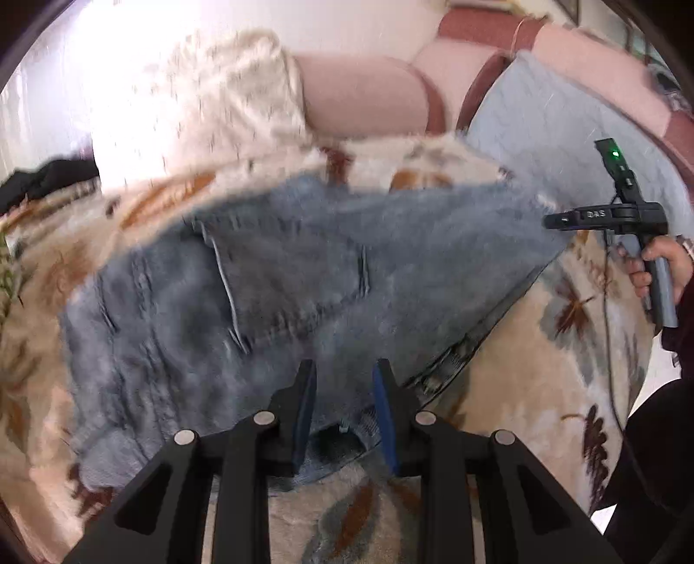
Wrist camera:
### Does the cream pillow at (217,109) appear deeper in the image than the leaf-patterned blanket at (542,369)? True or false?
true

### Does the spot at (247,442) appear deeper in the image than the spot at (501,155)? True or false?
false

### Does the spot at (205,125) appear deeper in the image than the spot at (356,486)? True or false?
true

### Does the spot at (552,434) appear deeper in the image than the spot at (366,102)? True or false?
false

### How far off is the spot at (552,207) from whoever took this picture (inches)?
16.1 in

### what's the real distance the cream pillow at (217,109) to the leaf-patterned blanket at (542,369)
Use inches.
20.0 in

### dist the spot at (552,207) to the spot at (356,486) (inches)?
23.7 in

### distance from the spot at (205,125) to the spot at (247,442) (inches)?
16.3 in

